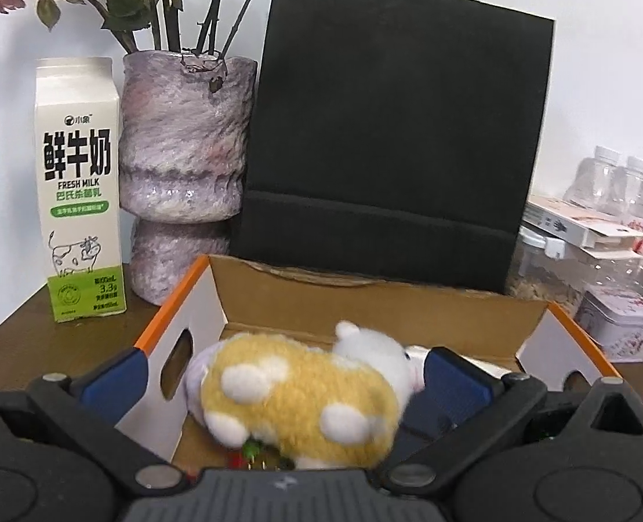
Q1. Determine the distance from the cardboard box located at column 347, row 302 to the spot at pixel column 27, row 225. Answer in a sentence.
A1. In the real scene, the cardboard box located at column 347, row 302 and the spot at pixel column 27, row 225 are separated by 17.3 inches, point to point.

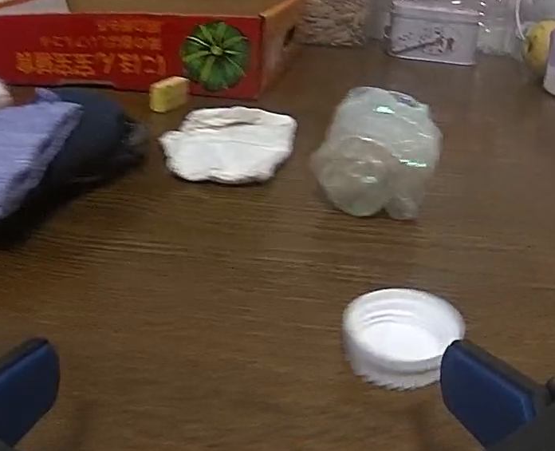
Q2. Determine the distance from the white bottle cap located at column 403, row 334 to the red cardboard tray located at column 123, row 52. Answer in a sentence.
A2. In the real scene, the white bottle cap located at column 403, row 334 and the red cardboard tray located at column 123, row 52 are separated by 15.1 inches, point to point.

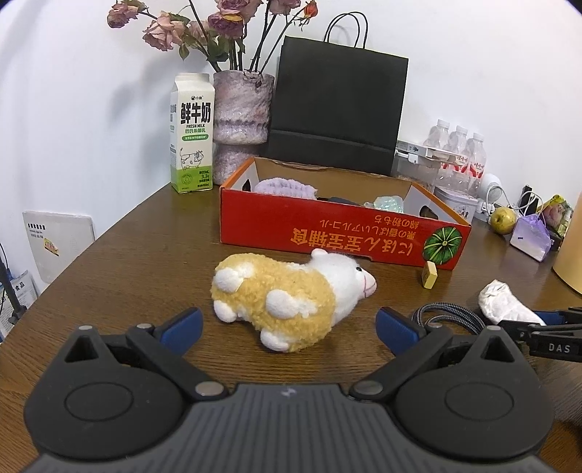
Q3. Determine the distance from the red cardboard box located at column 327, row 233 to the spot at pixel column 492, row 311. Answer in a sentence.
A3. In the real scene, the red cardboard box located at column 327, row 233 and the spot at pixel column 492, row 311 are separated by 8.3 inches, point to point.

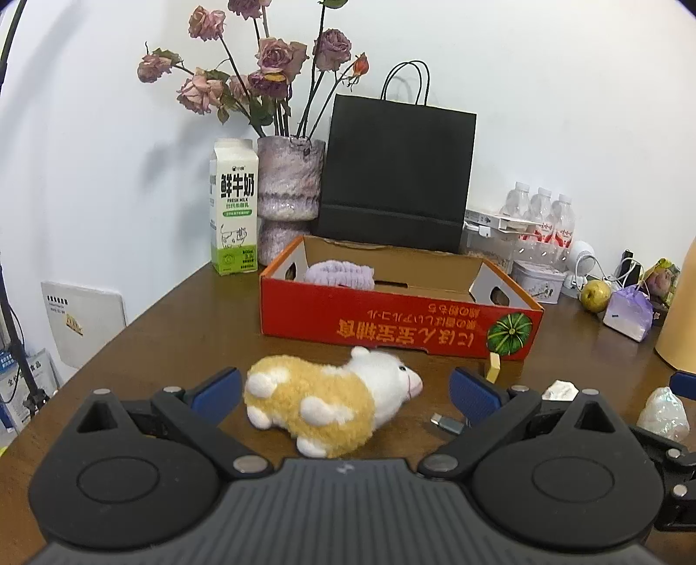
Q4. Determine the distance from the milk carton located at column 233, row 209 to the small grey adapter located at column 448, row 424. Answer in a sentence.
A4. In the real scene, the milk carton located at column 233, row 209 and the small grey adapter located at column 448, row 424 are separated by 17.8 inches, point to point.

